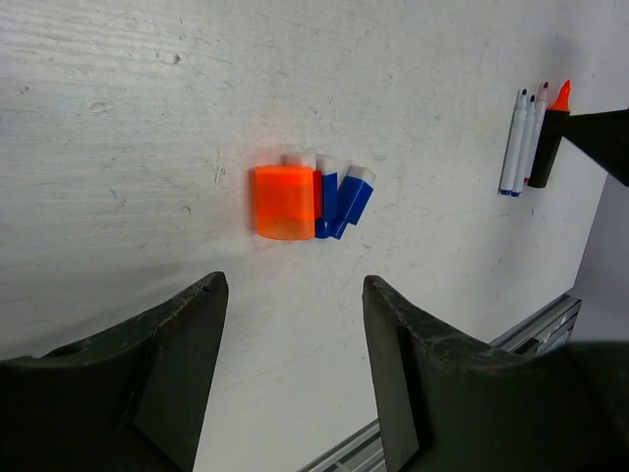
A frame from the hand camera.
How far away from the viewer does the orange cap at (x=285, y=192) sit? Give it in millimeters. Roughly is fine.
Approximately 164 mm
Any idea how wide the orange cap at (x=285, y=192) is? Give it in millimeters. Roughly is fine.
Approximately 26 mm
